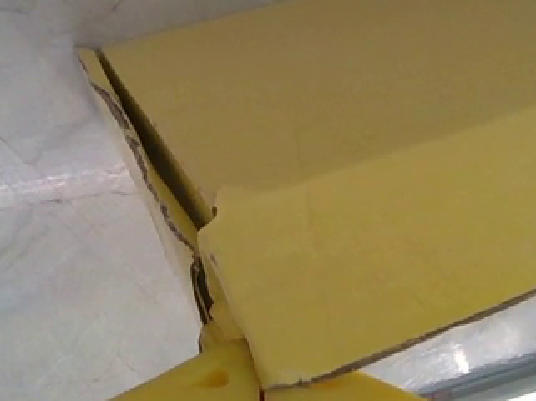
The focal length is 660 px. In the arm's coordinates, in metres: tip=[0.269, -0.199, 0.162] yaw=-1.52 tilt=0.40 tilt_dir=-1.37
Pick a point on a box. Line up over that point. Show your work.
Box: at (451, 112)
Spot straight below the gripper: (88, 85)
Gap right in the picture ≈ 0.054 m
Gap up in the picture ≈ 0.021 m (measured parallel to the ground, though from here the point appears below the landing spot)
Picture right, in the arm's axes = (cos(yaw), sin(yaw)) = (cos(-1.52), sin(-1.52)) = (0.051, -0.999)
Picture up, in the arm's axes = (-sin(yaw), cos(yaw)) = (0.999, 0.051)
Move = gap right × picture right + gap up × picture up = 0.054 × (0.051, -0.999) + 0.021 × (0.999, 0.051) = (0.024, -0.053) m
Target = tip + move = (0.269, -0.199) + (0.024, -0.053) = (0.293, -0.252) m
Distance to move = √(0.024² + (-0.053)²) = 0.058 m
Already lined up (within 0.02 m)? 0.058 ≥ 0.02, so no
